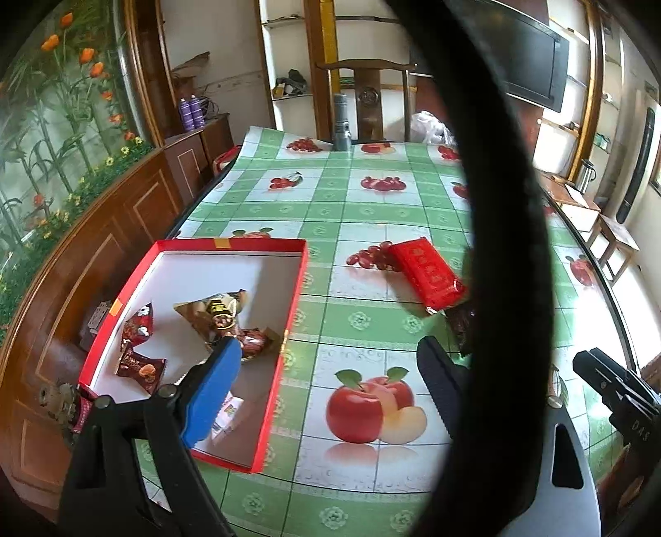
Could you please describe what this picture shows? It shows a table with a fruit-print cloth, holding a shallow box with wrapped items inside and a packet beside it, with robot parts visible in the foreground.
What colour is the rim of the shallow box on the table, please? Red.
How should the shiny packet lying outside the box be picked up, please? Gently, without crushing or tearing it.
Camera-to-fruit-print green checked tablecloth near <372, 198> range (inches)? The camera is 16.8 inches from the fruit-print green checked tablecloth near <372, 198>.
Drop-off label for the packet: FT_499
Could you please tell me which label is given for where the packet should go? The packet should go to FT_499.
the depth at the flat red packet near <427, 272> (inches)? I'd estimate 11.1 inches.
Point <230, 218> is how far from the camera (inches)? I'd say 16.5 inches.
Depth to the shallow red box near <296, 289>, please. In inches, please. Around 10.2 inches.
